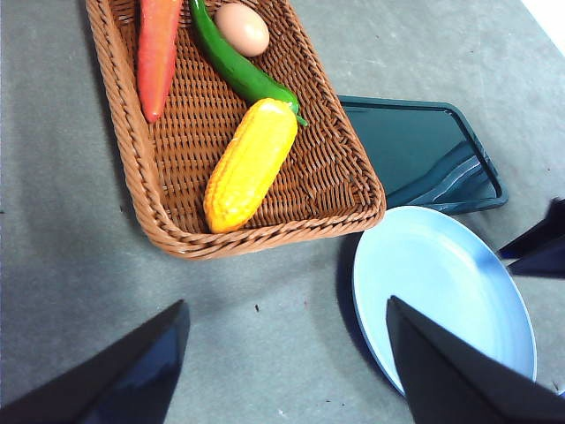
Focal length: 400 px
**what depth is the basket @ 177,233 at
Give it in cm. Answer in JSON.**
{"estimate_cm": 23.7}

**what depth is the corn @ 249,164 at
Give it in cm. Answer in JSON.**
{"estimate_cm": 30.4}

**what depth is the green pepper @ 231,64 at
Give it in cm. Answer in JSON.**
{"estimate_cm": 38.0}

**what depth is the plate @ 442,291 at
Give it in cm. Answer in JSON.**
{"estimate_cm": 40.0}

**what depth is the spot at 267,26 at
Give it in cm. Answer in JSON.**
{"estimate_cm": 42.9}

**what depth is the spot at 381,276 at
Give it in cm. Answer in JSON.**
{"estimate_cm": 37.6}

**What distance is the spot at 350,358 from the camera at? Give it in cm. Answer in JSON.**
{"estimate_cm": 32.1}

